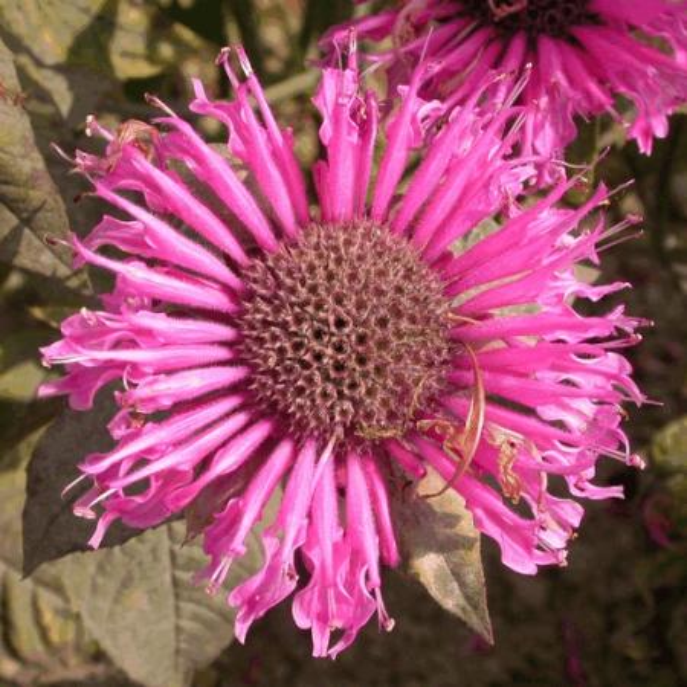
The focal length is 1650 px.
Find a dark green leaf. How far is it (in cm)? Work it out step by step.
Pixel: (54, 478)
Opposite edges: (29, 573), (96, 402)
Apparent size = √((96 - 29)² + (573 - 402)²) = 184 px
Actual size ≈ 2.0 cm
Depth = focal length · actual size / apparent size = 1650 · 2.0 / 184 = 17.9 cm
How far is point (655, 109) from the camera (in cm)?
18.6
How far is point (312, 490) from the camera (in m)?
0.16
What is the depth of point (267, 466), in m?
0.17
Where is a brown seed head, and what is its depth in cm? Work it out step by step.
Pixel: (345, 333)
Opposite edges: (316, 225), (374, 438)
Apparent size = √((374 - 316)² + (438 - 225)²) = 221 px
Actual size ≈ 2.3 cm
Depth = focal length · actual size / apparent size = 1650 · 2.3 / 221 = 17.2 cm
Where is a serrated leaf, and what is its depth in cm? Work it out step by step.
Pixel: (445, 551)
Opposite edges: (419, 486), (490, 643)
Apparent size = √((490 - 419)² + (643 - 486)²) = 172 px
Actual size ≈ 1.7 cm
Depth = focal length · actual size / apparent size = 1650 · 1.7 / 172 = 16.3 cm
